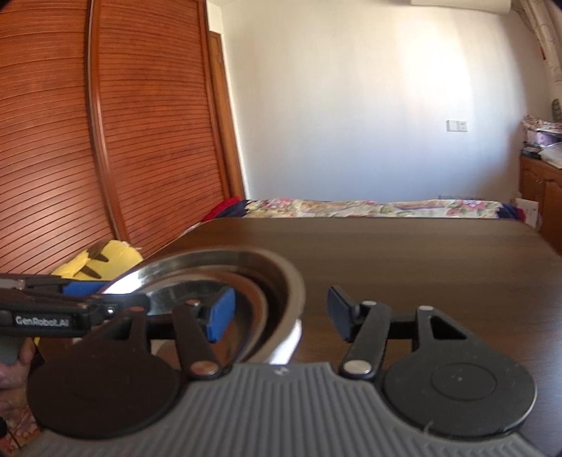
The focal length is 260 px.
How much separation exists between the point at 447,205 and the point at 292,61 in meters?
1.705

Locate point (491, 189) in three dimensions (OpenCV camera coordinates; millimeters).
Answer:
(1710, -343, 1596)

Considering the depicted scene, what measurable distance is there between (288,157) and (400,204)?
1.231m

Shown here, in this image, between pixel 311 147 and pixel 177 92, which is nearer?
pixel 177 92

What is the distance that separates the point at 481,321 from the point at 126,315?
0.267 m

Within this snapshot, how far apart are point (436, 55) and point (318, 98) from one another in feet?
3.558

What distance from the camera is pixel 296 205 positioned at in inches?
59.29

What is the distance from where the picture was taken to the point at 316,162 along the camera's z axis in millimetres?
2175

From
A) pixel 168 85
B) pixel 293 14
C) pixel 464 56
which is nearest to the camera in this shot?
pixel 168 85

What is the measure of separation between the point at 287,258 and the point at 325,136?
1918 mm

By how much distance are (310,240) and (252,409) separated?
0.368 m

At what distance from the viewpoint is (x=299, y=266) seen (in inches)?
13.30

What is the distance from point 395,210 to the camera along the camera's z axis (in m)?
1.229

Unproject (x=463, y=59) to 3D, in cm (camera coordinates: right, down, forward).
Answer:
(140.9, -134.3, 131.6)

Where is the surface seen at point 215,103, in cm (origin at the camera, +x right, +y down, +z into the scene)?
(-37.0, -70.1, 127.9)

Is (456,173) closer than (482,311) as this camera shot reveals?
No

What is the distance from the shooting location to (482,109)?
1411 mm

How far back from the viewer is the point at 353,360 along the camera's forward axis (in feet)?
0.192

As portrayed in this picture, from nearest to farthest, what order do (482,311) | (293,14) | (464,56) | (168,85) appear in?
(482,311) → (168,85) → (464,56) → (293,14)

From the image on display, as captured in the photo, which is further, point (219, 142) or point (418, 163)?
point (418, 163)

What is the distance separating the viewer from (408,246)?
335 millimetres

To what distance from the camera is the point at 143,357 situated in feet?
0.180

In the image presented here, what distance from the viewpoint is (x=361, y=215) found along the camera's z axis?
1245mm
